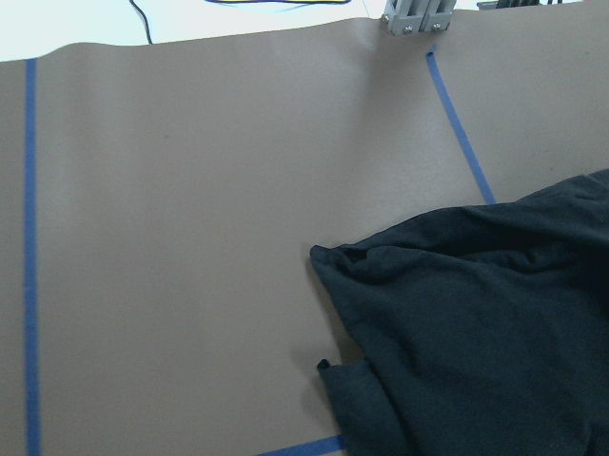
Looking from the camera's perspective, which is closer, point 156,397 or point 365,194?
point 156,397

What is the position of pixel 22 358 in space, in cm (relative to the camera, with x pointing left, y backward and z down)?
(20.9, -32.6, 9.5)

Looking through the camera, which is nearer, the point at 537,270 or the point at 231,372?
the point at 231,372

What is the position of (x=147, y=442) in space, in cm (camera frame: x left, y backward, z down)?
(11.0, -30.9, 14.8)

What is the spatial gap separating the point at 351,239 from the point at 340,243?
0.01 m

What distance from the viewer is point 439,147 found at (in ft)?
1.39

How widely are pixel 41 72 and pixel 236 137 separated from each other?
8.07 inches

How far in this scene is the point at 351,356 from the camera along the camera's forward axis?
1.113 ft

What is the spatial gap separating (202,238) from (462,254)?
223mm

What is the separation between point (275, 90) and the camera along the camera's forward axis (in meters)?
0.44

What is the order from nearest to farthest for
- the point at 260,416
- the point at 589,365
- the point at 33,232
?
the point at 260,416 → the point at 589,365 → the point at 33,232

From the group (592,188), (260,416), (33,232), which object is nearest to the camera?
(260,416)

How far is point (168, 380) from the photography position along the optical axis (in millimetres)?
325

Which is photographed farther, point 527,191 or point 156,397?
point 527,191

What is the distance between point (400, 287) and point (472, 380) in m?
0.09

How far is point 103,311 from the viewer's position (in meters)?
0.34

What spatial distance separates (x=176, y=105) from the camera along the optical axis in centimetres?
42.5

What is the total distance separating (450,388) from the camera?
1.088 feet

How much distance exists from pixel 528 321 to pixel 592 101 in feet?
0.86

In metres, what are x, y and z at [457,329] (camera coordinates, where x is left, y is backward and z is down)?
(-0.121, -0.351, 0.078)

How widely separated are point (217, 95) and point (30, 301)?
0.24 m

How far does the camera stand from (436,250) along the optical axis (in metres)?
0.38

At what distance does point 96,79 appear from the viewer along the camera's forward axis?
0.43 m
